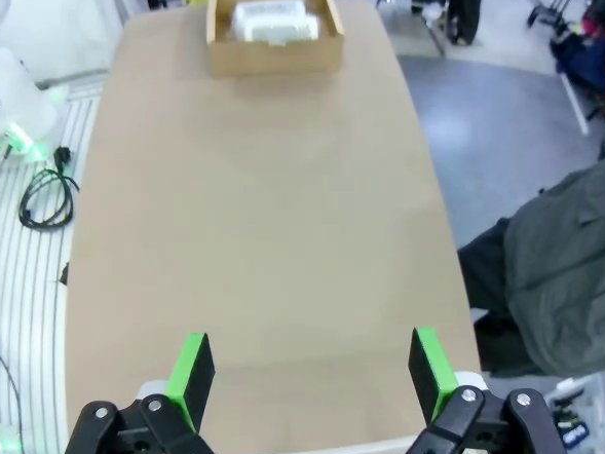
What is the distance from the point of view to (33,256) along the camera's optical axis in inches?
24.97

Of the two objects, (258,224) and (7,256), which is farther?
(7,256)

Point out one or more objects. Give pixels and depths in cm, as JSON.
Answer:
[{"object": "bundles", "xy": [275, 19], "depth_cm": 64.4}]

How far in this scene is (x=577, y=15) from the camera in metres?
2.553

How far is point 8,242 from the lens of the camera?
2.101 ft

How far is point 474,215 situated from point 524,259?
1.173 metres

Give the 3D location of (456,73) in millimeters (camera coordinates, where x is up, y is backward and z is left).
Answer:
(944, -2029, -941)

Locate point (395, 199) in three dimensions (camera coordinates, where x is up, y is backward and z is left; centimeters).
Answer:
(4.3, -57.3, -14.6)

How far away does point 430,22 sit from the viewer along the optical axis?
2.235 metres

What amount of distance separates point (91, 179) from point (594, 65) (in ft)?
9.737

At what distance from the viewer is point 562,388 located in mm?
1249

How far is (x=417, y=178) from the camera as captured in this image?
59.2 cm

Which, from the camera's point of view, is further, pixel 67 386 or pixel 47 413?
pixel 47 413

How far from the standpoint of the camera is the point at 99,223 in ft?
1.740

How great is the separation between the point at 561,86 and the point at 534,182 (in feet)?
3.541

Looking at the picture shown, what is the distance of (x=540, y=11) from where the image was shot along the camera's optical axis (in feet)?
7.725

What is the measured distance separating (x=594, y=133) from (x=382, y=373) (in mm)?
2585

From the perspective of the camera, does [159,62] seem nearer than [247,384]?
No
